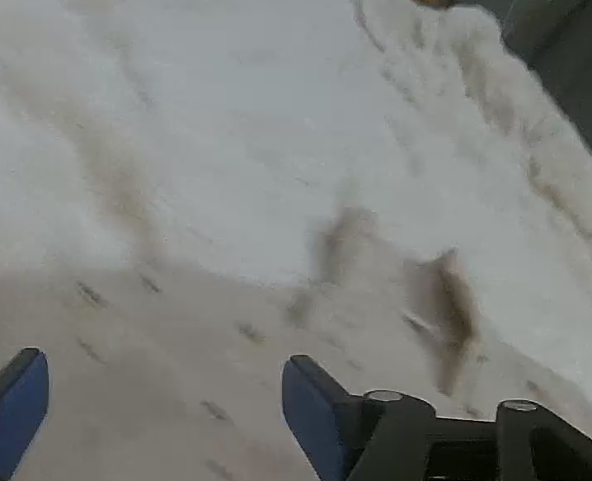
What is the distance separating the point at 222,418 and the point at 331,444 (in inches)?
8.85

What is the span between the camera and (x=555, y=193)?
110.4 centimetres

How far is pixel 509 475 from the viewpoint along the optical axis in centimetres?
7.7

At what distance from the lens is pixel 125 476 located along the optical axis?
25.7cm

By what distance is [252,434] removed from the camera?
0.321m

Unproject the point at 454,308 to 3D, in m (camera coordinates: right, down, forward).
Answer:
(0.153, 0.065, 0.575)

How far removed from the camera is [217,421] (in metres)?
0.312

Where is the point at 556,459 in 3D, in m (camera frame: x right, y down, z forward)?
(0.041, 0.033, 0.084)

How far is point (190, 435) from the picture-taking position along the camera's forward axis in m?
0.295

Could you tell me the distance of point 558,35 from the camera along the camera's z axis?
4.963ft

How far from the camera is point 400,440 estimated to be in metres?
0.088

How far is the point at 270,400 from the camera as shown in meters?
0.345

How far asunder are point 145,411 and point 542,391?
47.3cm

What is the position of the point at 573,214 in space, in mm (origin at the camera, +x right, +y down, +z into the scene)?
(528, -40, 1082)
